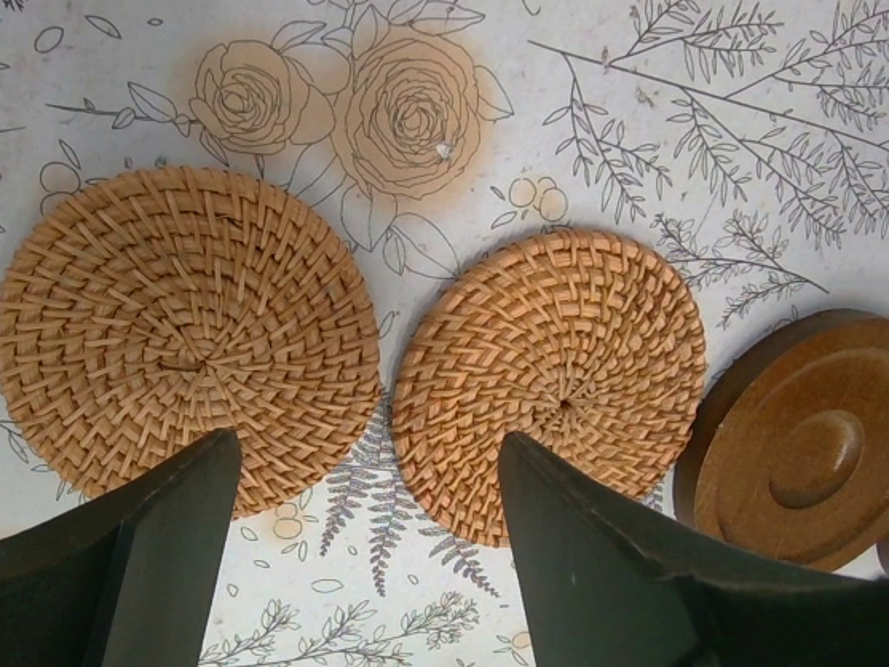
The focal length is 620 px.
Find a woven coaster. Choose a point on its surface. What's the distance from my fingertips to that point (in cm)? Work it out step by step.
Where the fingertips would meet: at (366, 442), depth ≈ 14.9 cm
Woven coaster: at (567, 340), depth ≈ 18.7 cm
Ahead = object depth - fingertip depth = 18.7 - 14.9 = 3.8 cm
Right of the fingertips ≈ 5.9 cm
Down from the fingertips ≈ -2.6 cm
Total distance = √(ahead² + right² + down²) = √(3.8² + 5.9² + (-2.6)²) = 7.5 cm
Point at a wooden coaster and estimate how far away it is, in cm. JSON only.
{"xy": [781, 471], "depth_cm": 22.4}
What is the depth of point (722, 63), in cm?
17.4
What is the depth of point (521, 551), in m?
0.128
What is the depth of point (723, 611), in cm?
5.4
